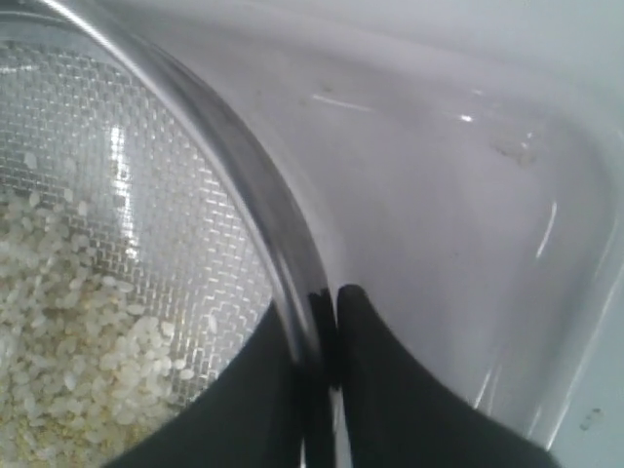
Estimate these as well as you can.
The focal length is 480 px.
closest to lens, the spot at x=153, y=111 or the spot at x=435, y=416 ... spot at x=435, y=416
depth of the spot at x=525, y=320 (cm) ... 12
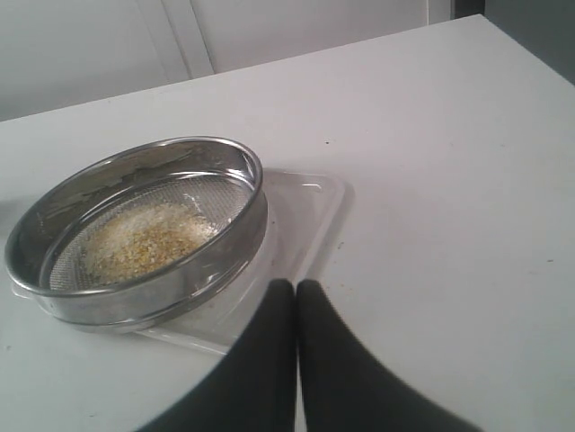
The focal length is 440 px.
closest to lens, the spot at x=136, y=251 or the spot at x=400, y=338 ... spot at x=400, y=338
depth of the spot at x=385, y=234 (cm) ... 36
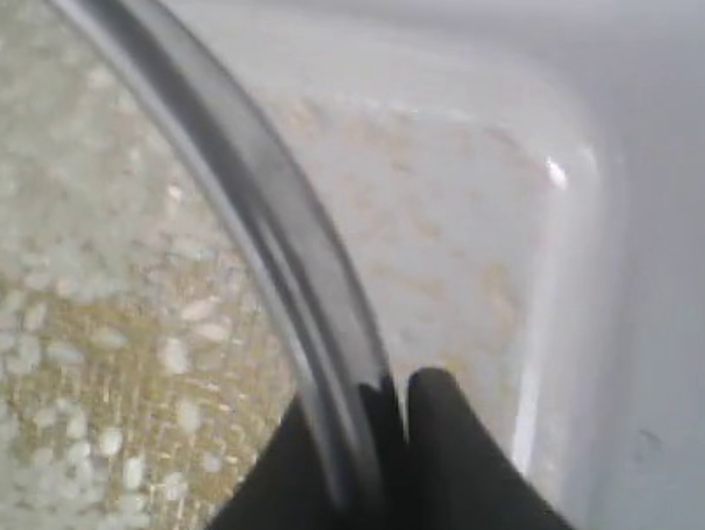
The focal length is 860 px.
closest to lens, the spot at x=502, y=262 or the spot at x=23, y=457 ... spot at x=23, y=457
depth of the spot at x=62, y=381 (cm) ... 14
